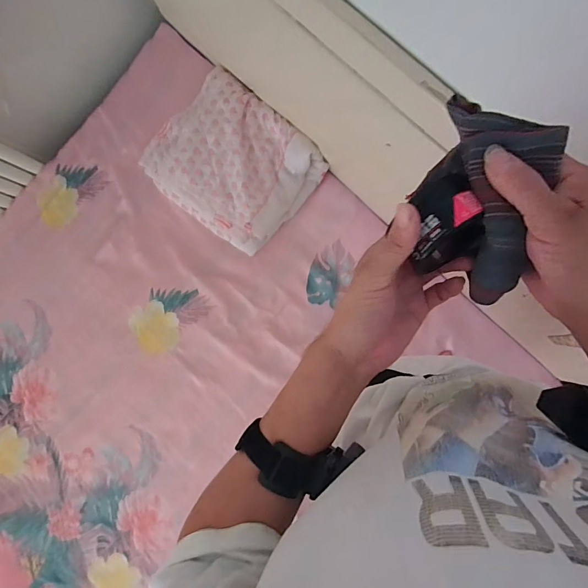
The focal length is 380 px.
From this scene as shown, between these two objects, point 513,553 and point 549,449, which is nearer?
point 513,553

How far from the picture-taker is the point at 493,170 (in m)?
0.244

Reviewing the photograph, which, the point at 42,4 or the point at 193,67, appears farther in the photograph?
the point at 193,67

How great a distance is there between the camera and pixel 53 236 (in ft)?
4.599

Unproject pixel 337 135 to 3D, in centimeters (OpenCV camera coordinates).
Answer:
(12.3, -44.7, 106.4)

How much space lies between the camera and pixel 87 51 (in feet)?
4.116

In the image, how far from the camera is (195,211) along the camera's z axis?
130.2cm

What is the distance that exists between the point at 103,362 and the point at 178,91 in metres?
1.045

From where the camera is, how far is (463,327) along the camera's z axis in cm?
122.1

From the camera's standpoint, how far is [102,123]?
142.8cm

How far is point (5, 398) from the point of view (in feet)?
4.618

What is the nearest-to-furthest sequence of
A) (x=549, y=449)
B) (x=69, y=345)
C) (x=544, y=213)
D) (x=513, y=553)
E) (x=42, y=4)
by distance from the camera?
(x=513, y=553)
(x=544, y=213)
(x=549, y=449)
(x=42, y=4)
(x=69, y=345)

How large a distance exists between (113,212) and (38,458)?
3.062 feet

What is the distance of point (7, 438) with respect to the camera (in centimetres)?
139.6

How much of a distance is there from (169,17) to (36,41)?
0.438 metres

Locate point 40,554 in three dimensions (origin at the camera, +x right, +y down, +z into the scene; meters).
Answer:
(-0.903, 0.928, 1.347)

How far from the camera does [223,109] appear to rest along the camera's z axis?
122.1cm

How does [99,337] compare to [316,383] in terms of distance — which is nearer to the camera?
[316,383]

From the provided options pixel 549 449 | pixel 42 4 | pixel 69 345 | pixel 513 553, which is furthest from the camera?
pixel 69 345

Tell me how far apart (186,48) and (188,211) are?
0.607 m

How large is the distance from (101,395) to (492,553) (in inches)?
56.35

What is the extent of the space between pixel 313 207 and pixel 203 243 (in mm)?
400

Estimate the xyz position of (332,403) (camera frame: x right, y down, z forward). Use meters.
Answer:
(0.031, 0.088, 0.303)
